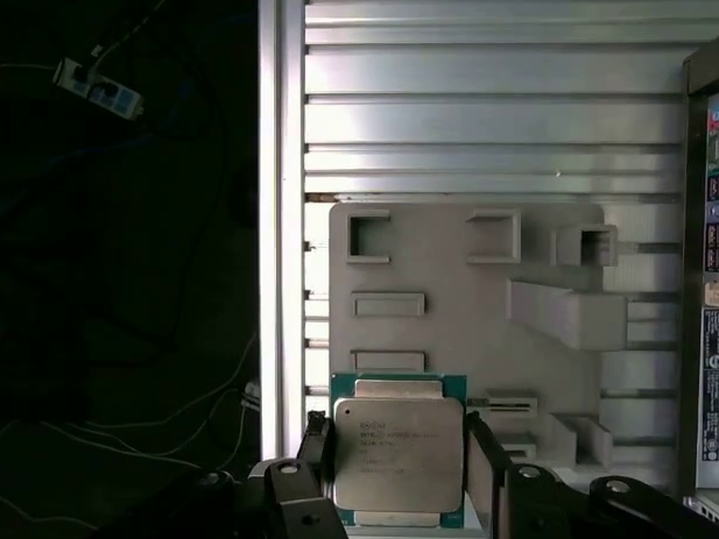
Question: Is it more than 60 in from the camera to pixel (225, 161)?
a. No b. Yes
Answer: a

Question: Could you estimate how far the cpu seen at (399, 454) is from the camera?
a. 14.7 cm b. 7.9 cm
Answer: a

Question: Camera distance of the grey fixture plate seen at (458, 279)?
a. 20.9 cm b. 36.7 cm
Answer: b

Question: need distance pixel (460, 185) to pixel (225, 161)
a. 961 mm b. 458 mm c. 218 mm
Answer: a

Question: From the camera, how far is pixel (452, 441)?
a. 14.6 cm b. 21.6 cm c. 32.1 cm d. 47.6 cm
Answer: a

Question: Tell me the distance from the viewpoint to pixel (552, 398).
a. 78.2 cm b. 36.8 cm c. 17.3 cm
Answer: b

